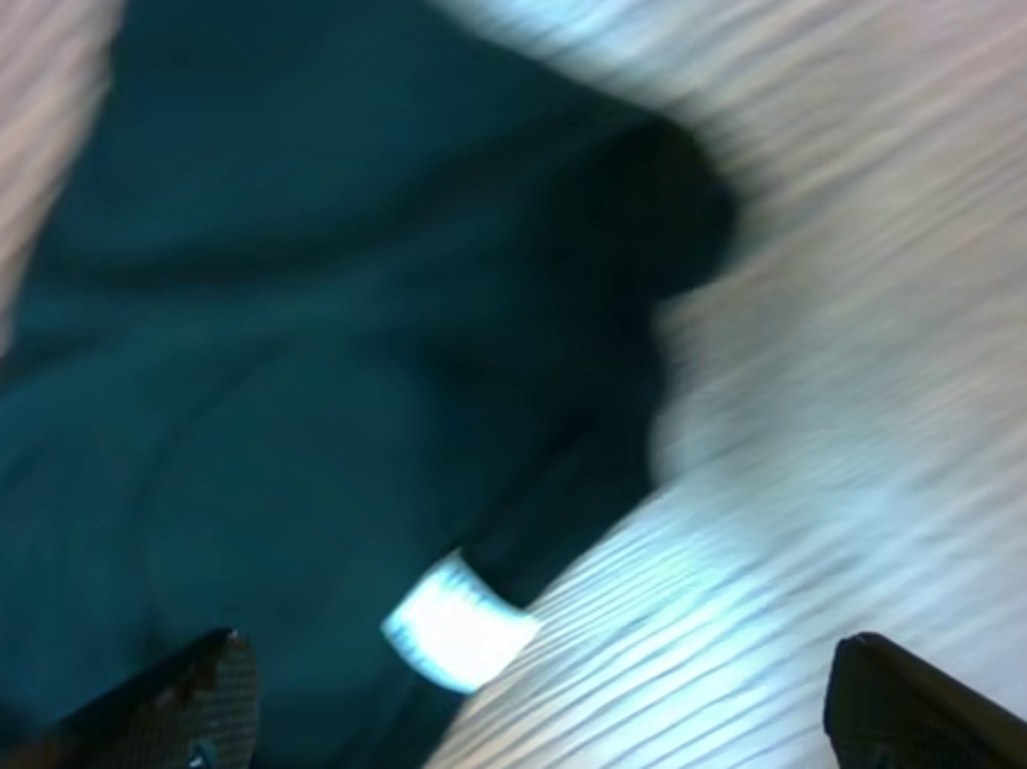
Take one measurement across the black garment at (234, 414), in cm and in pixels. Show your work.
True span ≈ 19.3 cm
Edge pixels: (15, 323), (573, 556)
Span in pixels = √((573 − 15)² + (556 − 323)²) = 605 px
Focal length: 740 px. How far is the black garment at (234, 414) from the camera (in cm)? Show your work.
Depth = focal length × true span ÷ span in pixels = 740 × 19.3 ÷ 605 = 23.6 cm
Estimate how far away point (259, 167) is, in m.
0.21
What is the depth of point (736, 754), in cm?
26.7
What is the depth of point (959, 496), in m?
0.23
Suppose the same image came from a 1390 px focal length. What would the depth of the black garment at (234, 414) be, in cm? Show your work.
Depth = focal length × true span ÷ span in pixels = 1390 × 19.3 ÷ 605 = 44.3 cm
